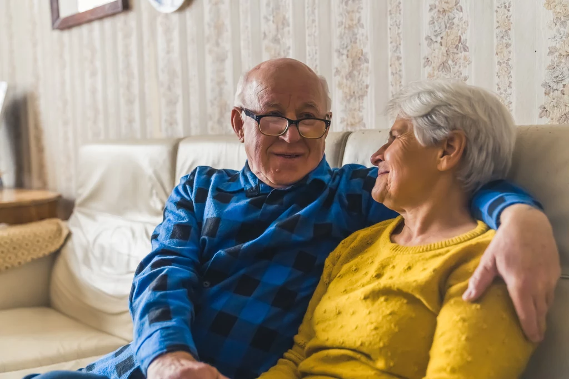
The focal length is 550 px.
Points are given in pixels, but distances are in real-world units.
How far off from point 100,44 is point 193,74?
2.52ft

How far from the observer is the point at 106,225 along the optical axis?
2.23 metres

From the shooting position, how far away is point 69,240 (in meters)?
2.39

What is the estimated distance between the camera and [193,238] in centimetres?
131

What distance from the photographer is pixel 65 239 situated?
2.42 metres

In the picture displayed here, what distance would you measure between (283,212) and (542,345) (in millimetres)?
610

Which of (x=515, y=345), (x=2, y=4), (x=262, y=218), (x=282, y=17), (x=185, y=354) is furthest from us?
(x=2, y=4)

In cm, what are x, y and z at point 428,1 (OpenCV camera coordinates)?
(40, -52, 153)

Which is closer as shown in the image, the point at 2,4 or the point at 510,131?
the point at 510,131

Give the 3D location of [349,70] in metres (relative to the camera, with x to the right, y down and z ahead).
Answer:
(0.21, -0.38, 1.76)

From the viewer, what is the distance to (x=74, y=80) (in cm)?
307

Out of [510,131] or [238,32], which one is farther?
[238,32]

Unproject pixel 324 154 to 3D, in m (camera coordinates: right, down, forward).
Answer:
(0.11, -0.09, 1.46)

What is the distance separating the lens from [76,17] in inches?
114

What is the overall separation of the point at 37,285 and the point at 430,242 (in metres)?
1.90

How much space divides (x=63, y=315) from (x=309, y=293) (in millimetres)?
1379

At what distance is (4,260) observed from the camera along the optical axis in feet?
7.26

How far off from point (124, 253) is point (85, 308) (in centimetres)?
28

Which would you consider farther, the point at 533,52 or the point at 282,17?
the point at 282,17

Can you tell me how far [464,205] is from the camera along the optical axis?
103cm

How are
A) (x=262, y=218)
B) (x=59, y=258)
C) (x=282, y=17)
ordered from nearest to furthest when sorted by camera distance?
(x=262, y=218)
(x=282, y=17)
(x=59, y=258)

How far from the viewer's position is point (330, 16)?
1810 millimetres

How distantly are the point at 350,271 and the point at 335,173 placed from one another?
316mm
